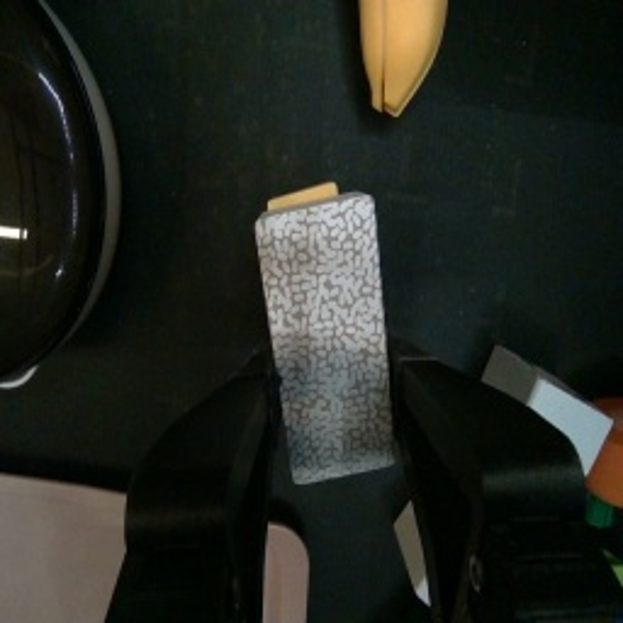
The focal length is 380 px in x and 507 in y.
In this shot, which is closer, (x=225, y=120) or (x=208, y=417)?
(x=208, y=417)

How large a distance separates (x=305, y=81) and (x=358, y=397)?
0.10 meters

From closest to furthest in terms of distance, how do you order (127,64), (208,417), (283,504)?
(208,417) → (127,64) → (283,504)

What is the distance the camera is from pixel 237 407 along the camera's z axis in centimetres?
9.5

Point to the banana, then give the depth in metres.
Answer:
[402,57], 0.131 metres

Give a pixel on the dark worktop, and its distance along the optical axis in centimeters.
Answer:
[195, 135], 15.9 centimeters

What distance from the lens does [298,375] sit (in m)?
0.12

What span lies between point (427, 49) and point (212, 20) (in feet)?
0.28

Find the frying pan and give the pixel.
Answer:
(45, 208)

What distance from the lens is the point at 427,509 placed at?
0.11 meters

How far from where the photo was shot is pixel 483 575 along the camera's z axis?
7.5 cm

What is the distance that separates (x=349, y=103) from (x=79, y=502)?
0.595 feet

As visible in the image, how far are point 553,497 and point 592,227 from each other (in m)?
0.15

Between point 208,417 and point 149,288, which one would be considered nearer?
point 208,417

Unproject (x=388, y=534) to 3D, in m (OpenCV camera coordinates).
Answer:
(0.038, 0.085, 0.193)

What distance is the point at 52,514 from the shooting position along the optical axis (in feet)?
0.58

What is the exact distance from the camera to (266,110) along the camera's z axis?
0.16 m

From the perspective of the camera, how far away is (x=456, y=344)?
17.9cm

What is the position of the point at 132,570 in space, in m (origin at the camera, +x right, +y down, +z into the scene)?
(-0.033, 0.035, 0.068)

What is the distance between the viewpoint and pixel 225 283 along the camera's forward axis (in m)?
0.17
